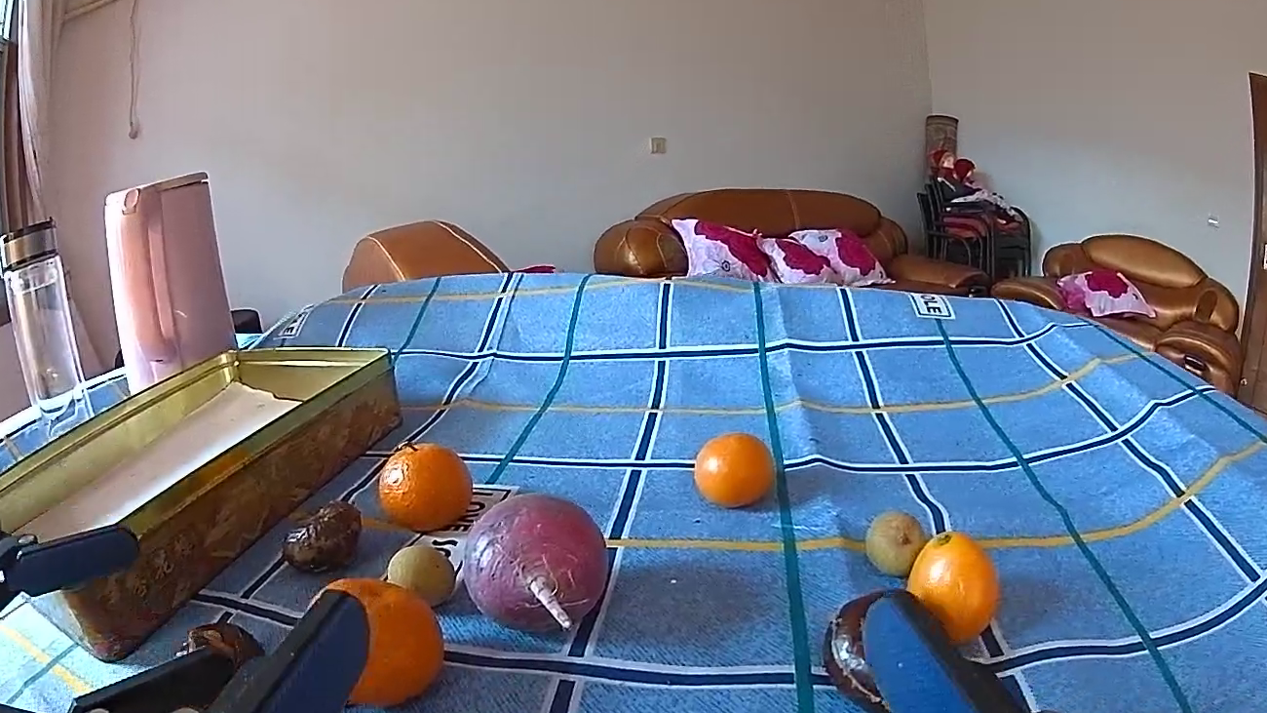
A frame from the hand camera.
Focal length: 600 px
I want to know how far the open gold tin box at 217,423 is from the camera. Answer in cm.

40.7 centimeters

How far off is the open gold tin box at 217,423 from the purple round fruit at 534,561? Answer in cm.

36.6 centimeters

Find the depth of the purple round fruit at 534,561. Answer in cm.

19.3 centimeters

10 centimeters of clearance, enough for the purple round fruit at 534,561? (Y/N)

Y

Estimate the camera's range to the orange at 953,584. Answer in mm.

178 millimeters

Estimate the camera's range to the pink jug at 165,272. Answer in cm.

43.6 centimeters

